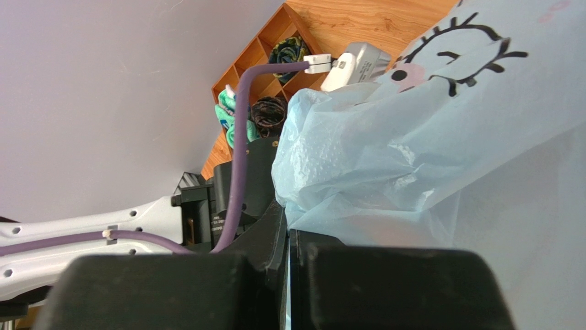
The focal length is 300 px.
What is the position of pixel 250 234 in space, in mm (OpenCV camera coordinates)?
(-12, 21, 90)

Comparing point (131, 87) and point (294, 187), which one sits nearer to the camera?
point (294, 187)

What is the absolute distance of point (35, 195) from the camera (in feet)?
2.12

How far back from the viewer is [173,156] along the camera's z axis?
0.76 metres

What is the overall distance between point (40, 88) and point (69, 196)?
0.26 metres

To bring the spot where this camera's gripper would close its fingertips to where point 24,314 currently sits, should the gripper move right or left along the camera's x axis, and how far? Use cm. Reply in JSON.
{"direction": "left", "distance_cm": 26.5}

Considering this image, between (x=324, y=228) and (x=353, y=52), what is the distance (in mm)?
162

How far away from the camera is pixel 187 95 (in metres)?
0.69

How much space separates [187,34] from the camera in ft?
2.02

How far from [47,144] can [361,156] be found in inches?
28.35

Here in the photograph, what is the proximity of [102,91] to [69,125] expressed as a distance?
98mm

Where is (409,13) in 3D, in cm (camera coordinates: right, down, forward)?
(18.9, -23.8, 46.1)

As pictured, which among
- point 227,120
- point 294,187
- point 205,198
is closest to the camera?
point 294,187

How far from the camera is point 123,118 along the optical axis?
645mm

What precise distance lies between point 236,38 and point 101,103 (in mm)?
320

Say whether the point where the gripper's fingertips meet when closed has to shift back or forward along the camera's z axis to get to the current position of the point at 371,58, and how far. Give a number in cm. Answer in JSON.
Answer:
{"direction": "forward", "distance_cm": 6.5}

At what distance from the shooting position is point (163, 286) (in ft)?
0.10

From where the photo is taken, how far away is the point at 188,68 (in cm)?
65.4

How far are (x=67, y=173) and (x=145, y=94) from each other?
250mm

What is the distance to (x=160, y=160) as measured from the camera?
0.75 metres

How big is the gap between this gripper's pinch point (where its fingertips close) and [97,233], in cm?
19.8

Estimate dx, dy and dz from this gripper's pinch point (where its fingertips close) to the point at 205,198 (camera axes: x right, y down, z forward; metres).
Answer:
(-0.076, 0.014, 0.123)

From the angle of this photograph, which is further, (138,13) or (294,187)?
(138,13)

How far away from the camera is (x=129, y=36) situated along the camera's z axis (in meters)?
0.57

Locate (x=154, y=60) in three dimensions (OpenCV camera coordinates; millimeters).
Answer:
(-282, -216, 613)

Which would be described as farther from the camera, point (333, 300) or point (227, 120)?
point (227, 120)

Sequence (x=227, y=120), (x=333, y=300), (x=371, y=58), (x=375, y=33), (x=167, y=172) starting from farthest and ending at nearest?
(x=167, y=172)
(x=227, y=120)
(x=375, y=33)
(x=371, y=58)
(x=333, y=300)
